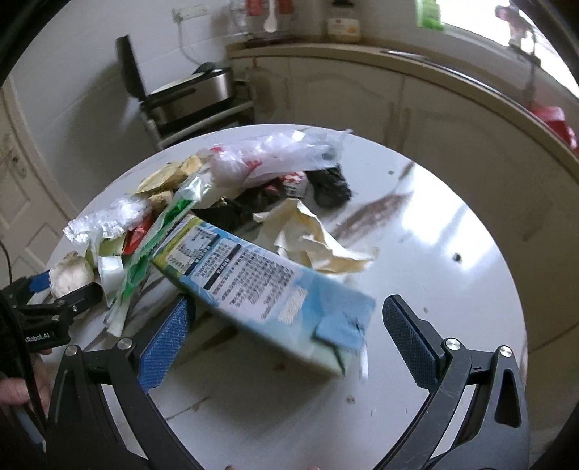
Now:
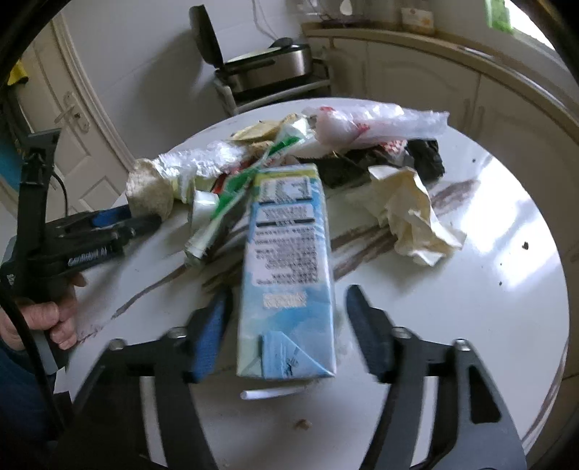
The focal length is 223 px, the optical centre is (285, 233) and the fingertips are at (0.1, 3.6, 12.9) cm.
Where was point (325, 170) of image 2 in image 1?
[217, 219]
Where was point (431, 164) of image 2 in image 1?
[333, 192]
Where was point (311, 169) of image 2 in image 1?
[197, 221]
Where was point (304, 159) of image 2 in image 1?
[197, 210]
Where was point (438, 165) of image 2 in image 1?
[343, 191]
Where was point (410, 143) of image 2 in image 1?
[308, 173]
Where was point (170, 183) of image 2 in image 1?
[82, 247]
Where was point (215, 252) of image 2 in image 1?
[130, 316]
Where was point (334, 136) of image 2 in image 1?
[225, 178]
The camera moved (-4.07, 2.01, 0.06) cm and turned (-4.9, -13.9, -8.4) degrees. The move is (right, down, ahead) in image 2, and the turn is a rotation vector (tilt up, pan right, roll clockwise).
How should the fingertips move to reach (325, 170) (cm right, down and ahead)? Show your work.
Same point in image 1: (217, 219)
Lens distortion: too large to triangulate
Depth ≈ 17.2 cm
Right of the camera ≈ 3.2 cm
Down from the camera ≈ -5.0 cm
Offset = (right, down, depth) - fingertips = (3.2, -5.0, 17.2) - (0.1, 3.6, 12.9) = (3.1, -8.6, 4.3) cm
Between the fingers? no
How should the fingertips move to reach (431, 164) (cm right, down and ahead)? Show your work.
Same point in image 1: (333, 192)
Lens distortion: too large to triangulate
Depth ≈ 15.2 cm
Right of the camera ≈ 12.3 cm
Down from the camera ≈ -5.8 cm
Offset = (right, down, depth) - fingertips = (12.3, -5.8, 15.2) - (0.1, 3.6, 12.9) = (12.2, -9.4, 2.3) cm
Between the fingers? no
